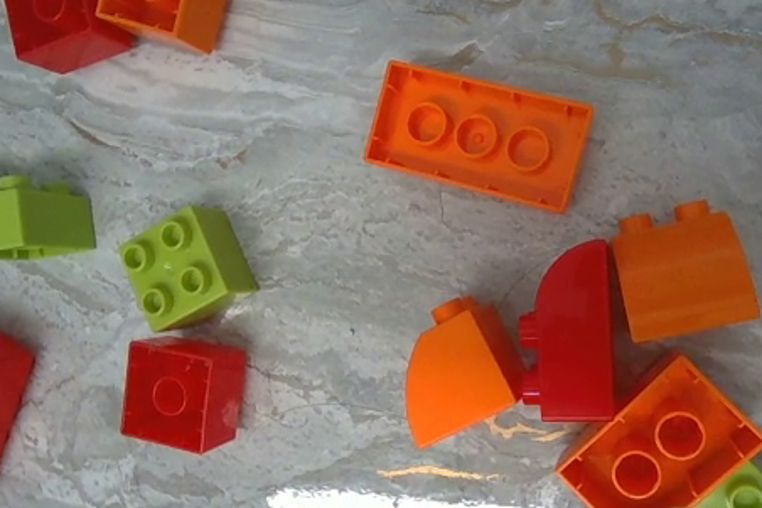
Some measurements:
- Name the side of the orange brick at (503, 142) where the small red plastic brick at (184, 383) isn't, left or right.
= right
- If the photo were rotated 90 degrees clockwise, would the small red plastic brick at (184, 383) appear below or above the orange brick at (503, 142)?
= above
